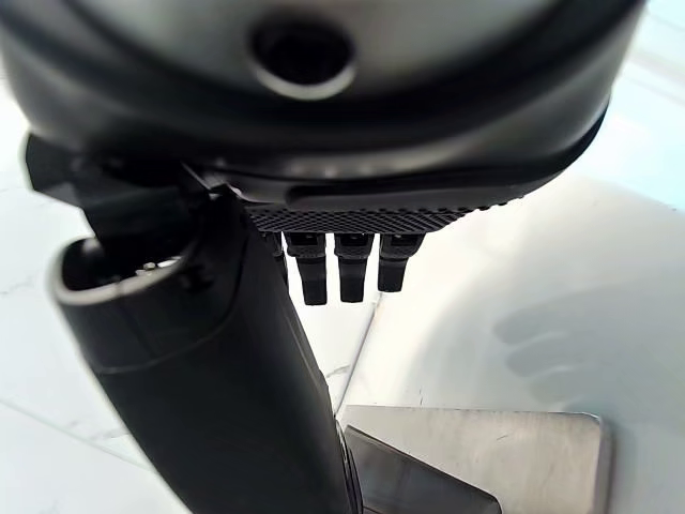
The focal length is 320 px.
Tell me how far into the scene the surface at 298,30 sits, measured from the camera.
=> Around 4.2 cm.
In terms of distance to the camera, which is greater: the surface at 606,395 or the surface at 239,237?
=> The surface at 606,395.
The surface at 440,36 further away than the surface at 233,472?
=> No.
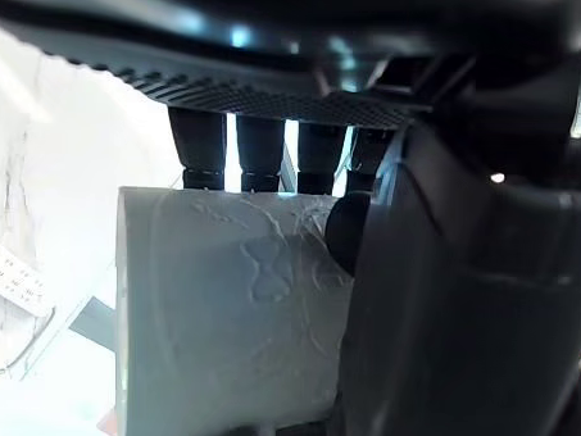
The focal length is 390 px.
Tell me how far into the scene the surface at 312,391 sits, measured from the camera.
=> Around 9.5 cm.
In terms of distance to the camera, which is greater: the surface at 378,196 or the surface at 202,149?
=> The surface at 202,149.
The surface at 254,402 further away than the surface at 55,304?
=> No.
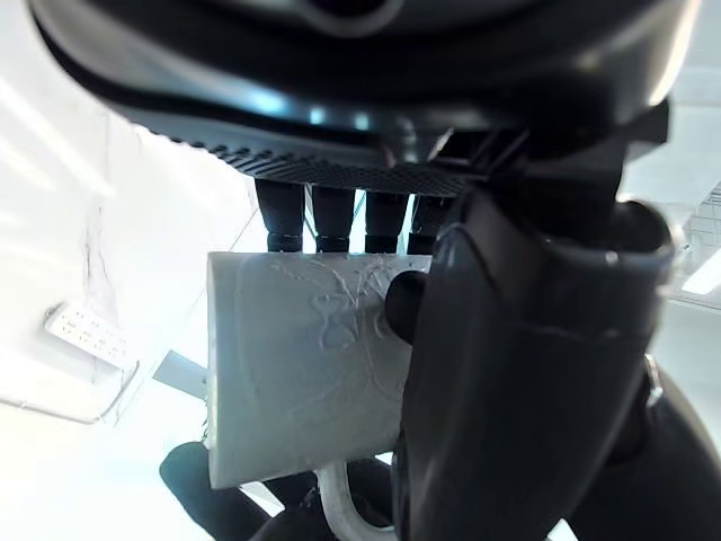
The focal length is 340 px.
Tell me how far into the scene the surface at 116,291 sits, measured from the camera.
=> Around 75.0 cm.
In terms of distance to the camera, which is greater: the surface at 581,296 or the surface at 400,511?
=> The surface at 400,511.
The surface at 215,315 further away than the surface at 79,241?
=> No.
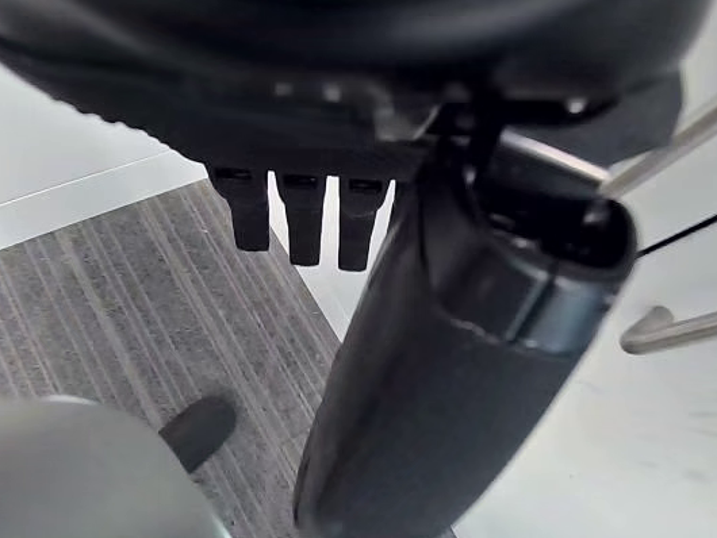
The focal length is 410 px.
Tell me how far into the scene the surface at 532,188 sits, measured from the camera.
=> Around 5.2 cm.
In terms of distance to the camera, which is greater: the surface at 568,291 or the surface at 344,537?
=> The surface at 344,537.
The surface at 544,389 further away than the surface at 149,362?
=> No.
